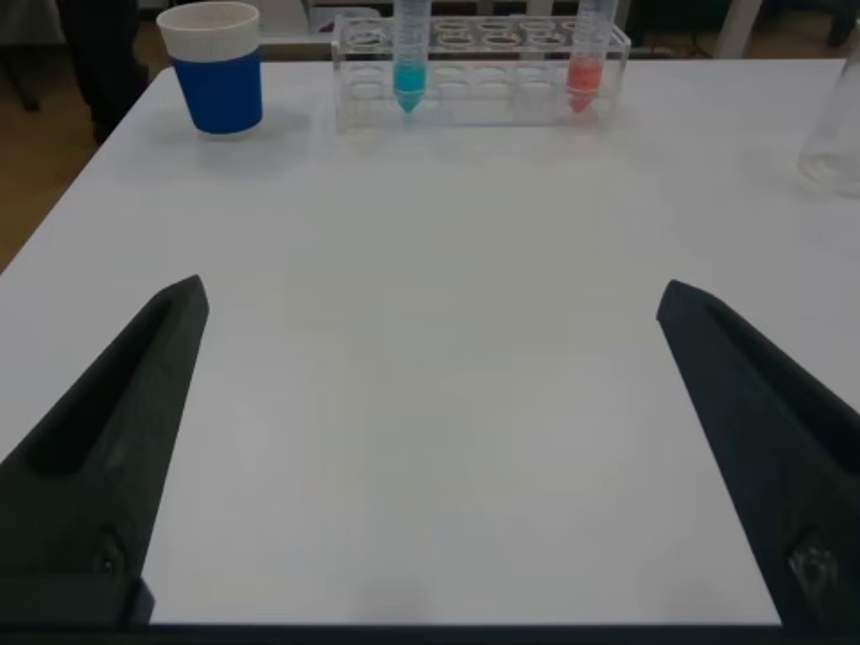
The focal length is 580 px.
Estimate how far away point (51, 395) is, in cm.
28.8
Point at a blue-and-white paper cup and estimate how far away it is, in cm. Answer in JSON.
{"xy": [212, 95], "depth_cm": 45.2}
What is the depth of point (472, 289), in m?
0.345
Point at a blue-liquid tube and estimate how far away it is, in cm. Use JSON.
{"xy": [416, 45], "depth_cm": 46.1}
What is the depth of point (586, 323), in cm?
32.4
